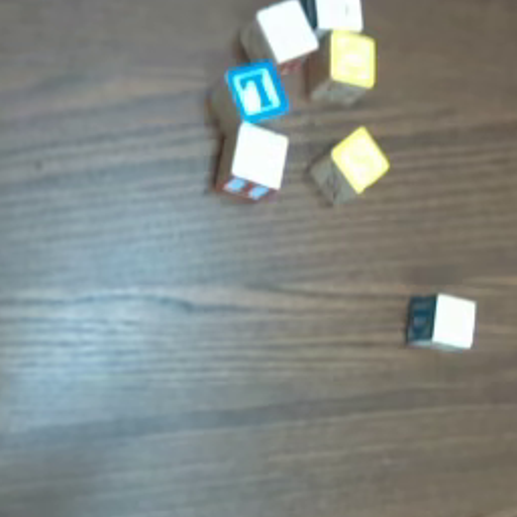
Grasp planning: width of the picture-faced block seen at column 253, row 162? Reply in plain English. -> Looks like 3.5 cm.
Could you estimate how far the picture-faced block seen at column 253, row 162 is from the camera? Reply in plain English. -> 36.2 cm.
